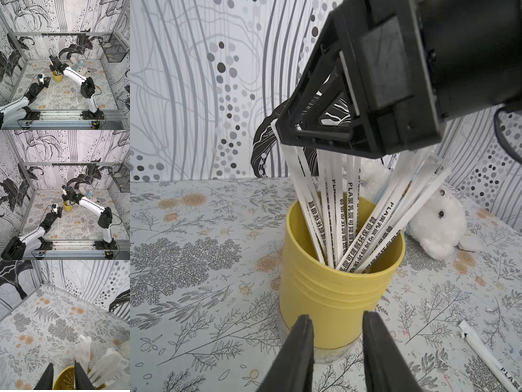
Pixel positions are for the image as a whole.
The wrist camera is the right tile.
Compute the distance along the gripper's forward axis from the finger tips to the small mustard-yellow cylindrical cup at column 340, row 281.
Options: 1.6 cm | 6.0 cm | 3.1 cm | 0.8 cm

6.0 cm

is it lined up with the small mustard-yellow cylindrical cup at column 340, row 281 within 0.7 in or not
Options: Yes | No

No

